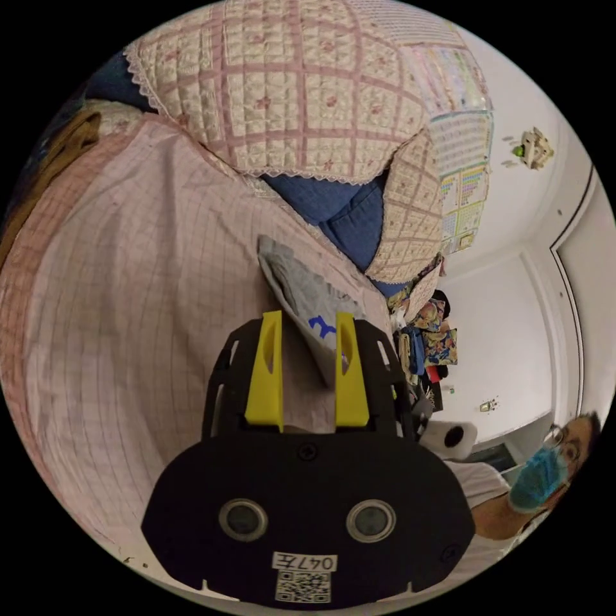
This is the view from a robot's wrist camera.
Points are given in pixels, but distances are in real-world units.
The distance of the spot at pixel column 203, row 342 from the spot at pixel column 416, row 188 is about 93 cm.
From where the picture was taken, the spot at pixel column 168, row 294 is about 17 cm away.
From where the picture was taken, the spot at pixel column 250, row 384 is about 7 cm away.
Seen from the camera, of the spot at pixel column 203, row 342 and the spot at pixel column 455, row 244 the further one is the spot at pixel column 455, row 244.
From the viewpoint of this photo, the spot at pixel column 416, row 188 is 60 cm away.
